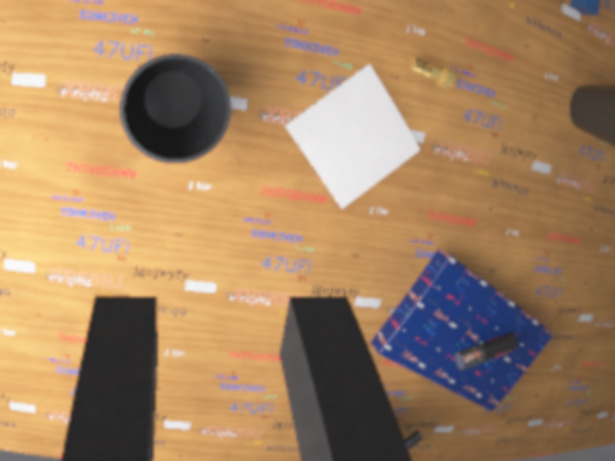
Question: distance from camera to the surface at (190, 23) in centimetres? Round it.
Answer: roughly 38 cm

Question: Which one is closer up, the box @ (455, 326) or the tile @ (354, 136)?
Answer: the tile

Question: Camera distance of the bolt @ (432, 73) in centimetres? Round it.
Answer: roughly 43 cm

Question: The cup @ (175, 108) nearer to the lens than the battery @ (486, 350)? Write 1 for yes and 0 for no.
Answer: 1

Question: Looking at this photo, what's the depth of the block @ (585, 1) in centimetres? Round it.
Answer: roughly 44 cm

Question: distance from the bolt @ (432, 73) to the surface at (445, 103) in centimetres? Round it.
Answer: roughly 4 cm

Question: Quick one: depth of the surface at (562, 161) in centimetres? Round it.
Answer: roughly 52 cm

